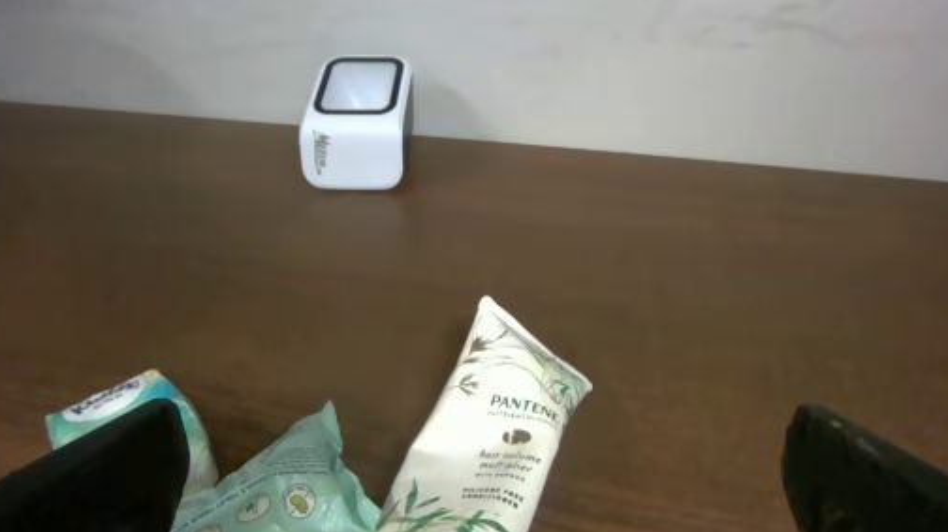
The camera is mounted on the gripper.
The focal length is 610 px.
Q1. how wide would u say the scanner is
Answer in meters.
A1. About 0.088 m.

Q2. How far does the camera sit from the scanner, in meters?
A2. About 0.525 m.

